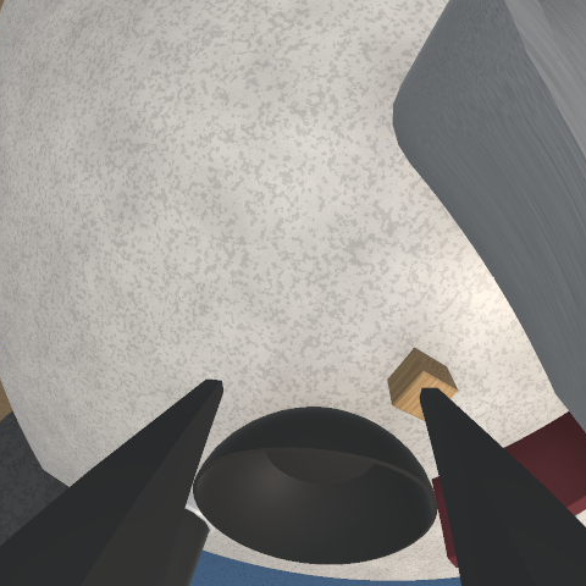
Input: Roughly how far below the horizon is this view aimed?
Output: About 68 degrees
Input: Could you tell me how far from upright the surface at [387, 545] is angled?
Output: About 6 degrees
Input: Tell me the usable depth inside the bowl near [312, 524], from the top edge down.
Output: About 7 cm
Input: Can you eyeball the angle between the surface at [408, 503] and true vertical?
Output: About 21 degrees
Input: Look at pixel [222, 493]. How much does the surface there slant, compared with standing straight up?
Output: About 17 degrees
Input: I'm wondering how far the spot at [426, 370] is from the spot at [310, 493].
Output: About 16 cm
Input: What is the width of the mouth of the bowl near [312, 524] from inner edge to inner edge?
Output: About 15 cm
